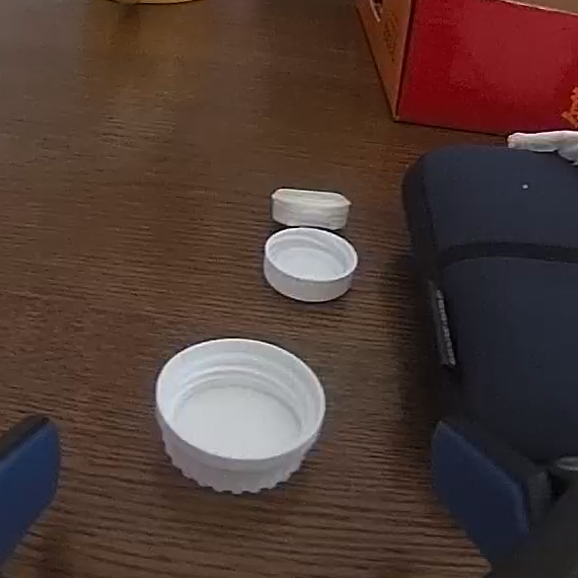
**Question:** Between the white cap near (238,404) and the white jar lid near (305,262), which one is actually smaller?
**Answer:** The white jar lid.

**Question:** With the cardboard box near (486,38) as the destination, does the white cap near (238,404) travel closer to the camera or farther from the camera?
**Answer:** Farther.

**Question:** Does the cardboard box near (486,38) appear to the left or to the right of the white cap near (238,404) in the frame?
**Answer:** Right.

